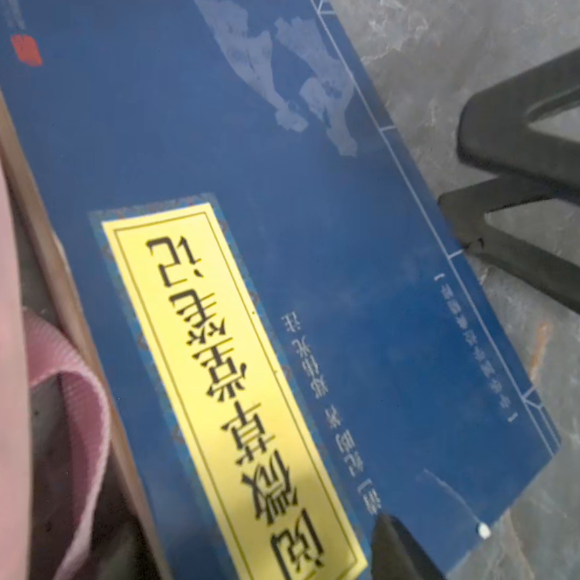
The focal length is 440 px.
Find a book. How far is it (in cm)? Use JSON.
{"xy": [275, 312], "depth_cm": 11.5}
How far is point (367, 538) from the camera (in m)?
0.105
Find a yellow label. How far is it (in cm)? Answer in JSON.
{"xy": [293, 544], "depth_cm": 9.7}
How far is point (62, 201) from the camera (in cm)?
9.9
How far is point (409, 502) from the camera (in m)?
0.114
